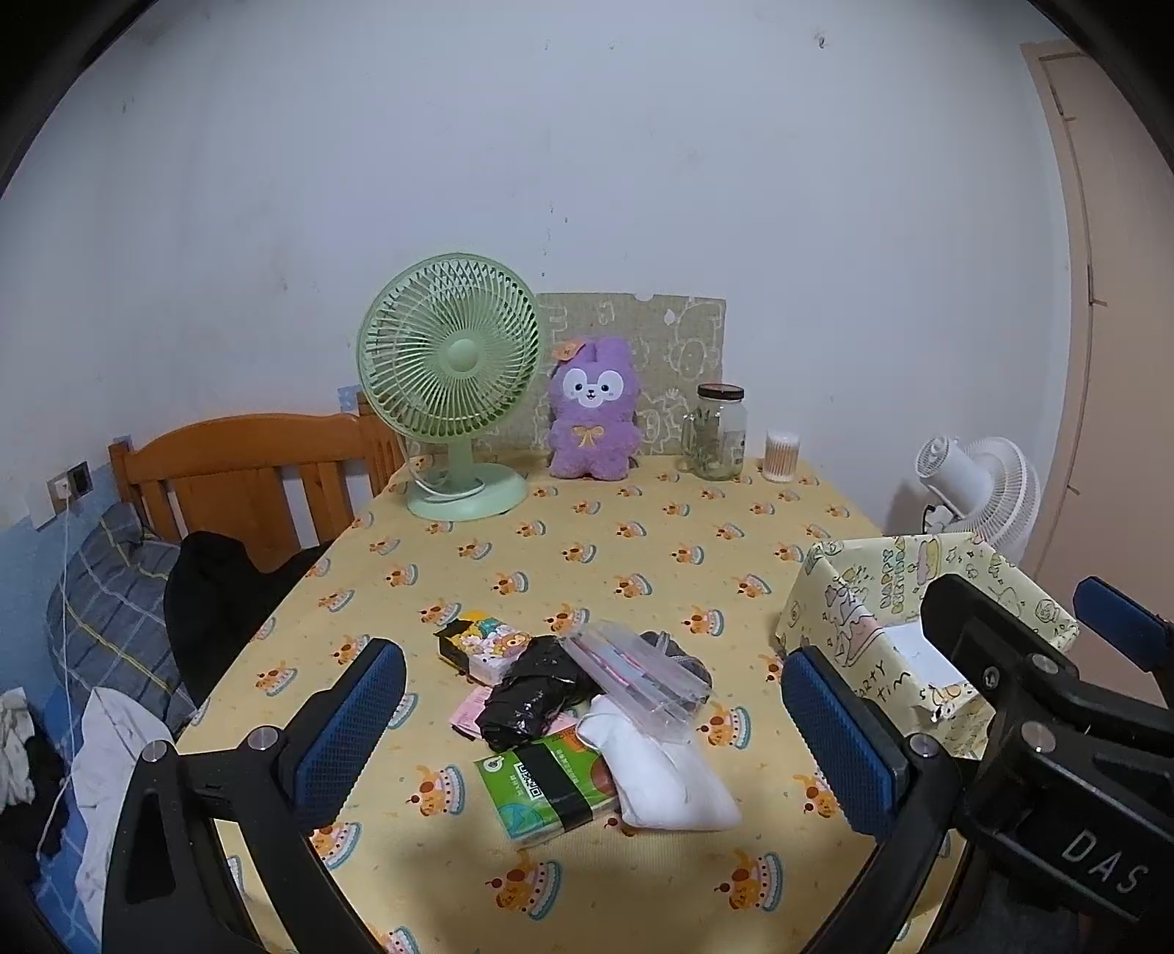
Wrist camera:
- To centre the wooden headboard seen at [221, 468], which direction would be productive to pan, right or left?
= left
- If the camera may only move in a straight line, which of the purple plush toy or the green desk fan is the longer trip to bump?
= the purple plush toy
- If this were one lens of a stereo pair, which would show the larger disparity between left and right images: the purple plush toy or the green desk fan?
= the green desk fan
